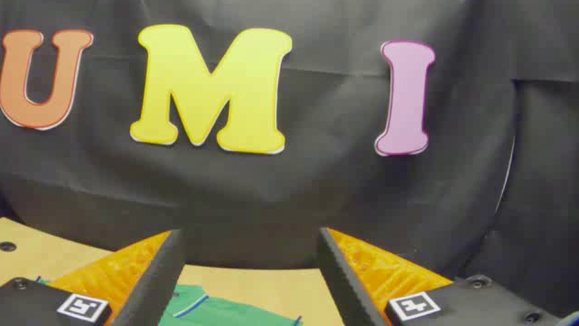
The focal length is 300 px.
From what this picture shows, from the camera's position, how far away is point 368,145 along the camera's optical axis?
686 millimetres

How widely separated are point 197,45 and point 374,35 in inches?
17.79

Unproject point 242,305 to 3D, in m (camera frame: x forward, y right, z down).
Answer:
(0.550, -0.082, 0.342)

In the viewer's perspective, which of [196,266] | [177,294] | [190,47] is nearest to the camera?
[177,294]

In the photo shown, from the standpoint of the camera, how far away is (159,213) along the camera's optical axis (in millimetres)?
648

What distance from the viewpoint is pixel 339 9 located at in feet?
2.178

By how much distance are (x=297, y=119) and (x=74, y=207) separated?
609 millimetres

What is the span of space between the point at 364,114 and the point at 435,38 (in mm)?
349

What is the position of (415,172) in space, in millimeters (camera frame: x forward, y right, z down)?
(726, 327, 41)

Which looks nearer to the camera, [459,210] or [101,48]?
[101,48]

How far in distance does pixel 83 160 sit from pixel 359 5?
33.00 inches

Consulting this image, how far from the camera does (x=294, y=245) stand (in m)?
0.726

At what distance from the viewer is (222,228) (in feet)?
2.233

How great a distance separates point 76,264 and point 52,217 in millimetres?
180

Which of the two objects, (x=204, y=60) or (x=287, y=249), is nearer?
(x=204, y=60)

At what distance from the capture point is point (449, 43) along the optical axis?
700 mm

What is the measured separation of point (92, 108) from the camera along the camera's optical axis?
0.574 m

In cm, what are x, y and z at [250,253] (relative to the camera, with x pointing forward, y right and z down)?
(71.2, -9.0, 26.0)

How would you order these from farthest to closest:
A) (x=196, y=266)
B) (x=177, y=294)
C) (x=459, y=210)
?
(x=459, y=210), (x=196, y=266), (x=177, y=294)

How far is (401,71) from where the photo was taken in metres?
0.682

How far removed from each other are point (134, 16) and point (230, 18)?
245 millimetres

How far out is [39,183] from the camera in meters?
0.565
